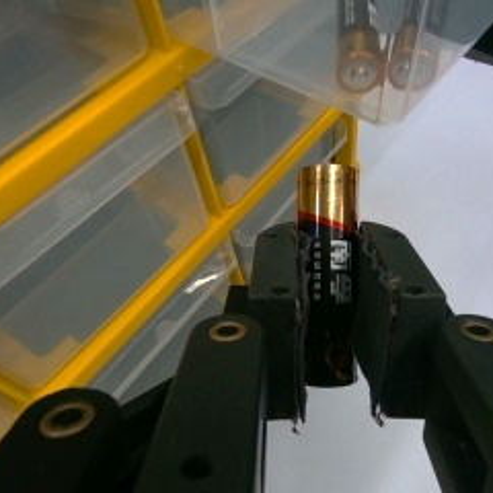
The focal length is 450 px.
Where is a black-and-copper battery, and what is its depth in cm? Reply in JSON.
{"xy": [360, 52], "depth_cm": 12.0}
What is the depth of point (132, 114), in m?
0.16
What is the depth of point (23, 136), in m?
0.14
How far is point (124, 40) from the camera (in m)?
0.15
